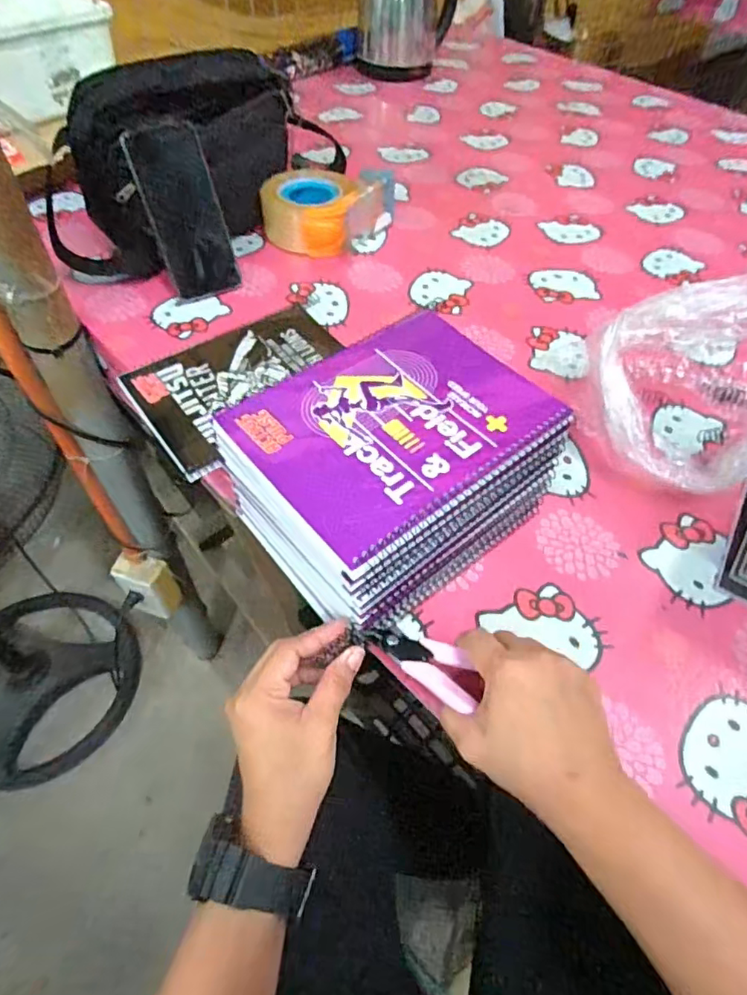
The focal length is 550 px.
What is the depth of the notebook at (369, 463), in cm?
37.5
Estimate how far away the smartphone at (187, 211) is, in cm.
60.6
